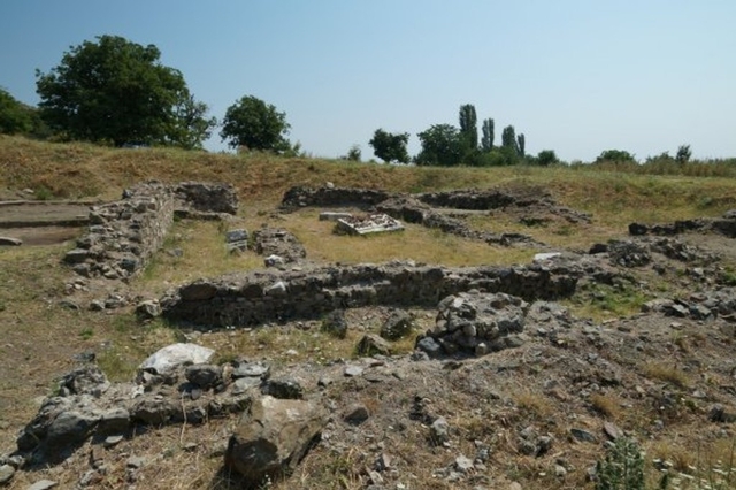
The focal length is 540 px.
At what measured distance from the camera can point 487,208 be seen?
73.5 feet

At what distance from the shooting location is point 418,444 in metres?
4.11

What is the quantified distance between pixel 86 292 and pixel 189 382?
16.4ft

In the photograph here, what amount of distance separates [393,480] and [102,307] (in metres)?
6.39

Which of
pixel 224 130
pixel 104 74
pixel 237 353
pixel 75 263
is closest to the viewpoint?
pixel 237 353

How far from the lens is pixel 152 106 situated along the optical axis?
3712 cm

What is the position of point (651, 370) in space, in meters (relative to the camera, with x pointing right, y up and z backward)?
(2.92, -1.30, -5.52)

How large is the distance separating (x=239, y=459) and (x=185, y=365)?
83.6 inches

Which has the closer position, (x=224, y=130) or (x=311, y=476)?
(x=311, y=476)

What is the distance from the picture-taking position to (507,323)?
5996mm

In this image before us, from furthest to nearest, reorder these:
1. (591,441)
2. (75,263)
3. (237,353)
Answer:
(75,263) → (237,353) → (591,441)

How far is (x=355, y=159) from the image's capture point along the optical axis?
33969 mm

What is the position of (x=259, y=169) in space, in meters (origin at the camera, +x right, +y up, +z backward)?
(-5.38, 3.73, -26.50)

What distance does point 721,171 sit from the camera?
26.8 m

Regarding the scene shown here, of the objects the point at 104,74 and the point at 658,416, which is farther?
the point at 104,74

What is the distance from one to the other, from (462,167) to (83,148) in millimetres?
19076

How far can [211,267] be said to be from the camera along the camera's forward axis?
11.5 meters

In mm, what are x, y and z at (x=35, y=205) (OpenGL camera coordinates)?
(-11695, 1394, -18797)

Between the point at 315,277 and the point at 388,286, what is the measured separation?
1264 mm

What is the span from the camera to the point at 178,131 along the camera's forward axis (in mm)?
39344

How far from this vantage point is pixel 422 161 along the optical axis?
2164 inches

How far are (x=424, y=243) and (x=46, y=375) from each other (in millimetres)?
10691

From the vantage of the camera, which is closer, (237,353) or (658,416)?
(658,416)
